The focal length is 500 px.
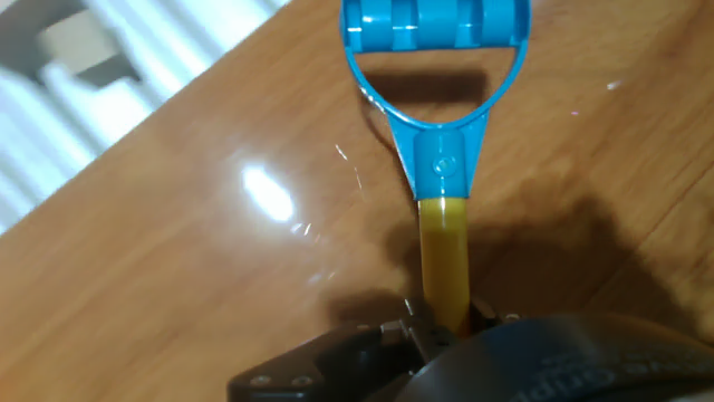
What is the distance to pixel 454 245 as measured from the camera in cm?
16.8

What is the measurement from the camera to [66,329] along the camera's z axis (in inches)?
11.65

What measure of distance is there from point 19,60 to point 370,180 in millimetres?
213

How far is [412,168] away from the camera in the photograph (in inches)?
6.97

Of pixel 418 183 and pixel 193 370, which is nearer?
pixel 418 183

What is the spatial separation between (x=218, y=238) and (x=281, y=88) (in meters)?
0.10

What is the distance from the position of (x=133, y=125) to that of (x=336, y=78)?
12.4 cm

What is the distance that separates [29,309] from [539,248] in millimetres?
308

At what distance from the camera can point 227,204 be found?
303mm

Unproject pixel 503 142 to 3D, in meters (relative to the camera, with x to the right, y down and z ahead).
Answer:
(0.087, -0.038, 0.317)

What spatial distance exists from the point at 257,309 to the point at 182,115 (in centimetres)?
12.4

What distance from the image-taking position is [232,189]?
0.30 m

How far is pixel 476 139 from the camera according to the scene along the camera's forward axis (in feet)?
0.57

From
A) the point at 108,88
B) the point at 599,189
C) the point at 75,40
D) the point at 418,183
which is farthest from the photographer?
the point at 599,189

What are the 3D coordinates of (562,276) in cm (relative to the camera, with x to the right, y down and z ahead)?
(12.5, 4.6, 31.9)

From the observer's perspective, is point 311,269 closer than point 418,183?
No

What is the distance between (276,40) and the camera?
0.31 meters

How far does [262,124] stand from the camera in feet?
1.00

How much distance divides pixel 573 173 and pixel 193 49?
0.25 meters

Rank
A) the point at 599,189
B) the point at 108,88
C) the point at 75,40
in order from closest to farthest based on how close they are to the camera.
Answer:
the point at 75,40
the point at 108,88
the point at 599,189

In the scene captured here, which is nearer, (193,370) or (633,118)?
(193,370)

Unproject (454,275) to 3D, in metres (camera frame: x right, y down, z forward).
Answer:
(0.030, 0.024, 0.168)

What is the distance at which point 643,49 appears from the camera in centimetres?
32.4
